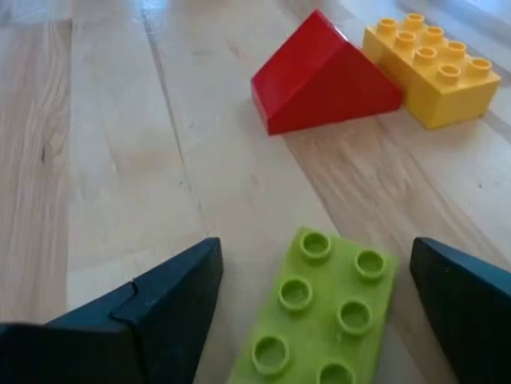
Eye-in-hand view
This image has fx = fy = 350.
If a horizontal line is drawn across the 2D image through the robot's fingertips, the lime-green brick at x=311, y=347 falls below it.
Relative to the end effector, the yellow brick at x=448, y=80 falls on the right.
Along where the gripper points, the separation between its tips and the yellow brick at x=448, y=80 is 0.050 metres.
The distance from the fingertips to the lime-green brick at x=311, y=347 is 0.033 metres.
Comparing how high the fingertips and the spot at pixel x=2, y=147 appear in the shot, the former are lower.
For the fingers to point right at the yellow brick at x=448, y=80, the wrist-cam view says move up.
